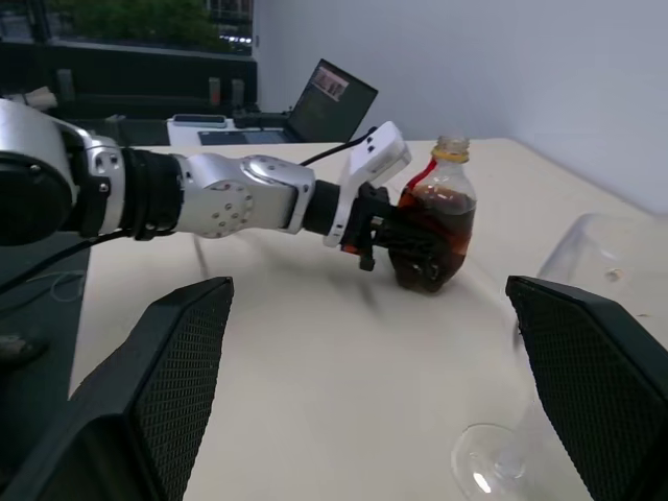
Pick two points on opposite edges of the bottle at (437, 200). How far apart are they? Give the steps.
Real size ≈ 15.0 cm
Opposite edges: (421, 292), (449, 137)
Size in pixels = √((449 − 421)² + (292 − 137)²) = 158 px
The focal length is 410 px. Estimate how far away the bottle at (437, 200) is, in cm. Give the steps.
Distance from the camera = focal length × real size / size in pixels = 410 × 15.0 / 158 = 38.9 cm
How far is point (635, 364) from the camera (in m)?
0.06
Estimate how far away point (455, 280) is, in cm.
42.4
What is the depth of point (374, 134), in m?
0.36
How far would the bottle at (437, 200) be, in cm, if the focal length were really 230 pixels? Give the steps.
Distance from the camera = focal length × real size / size in pixels = 230 × 15.0 / 158 = 21.8 cm
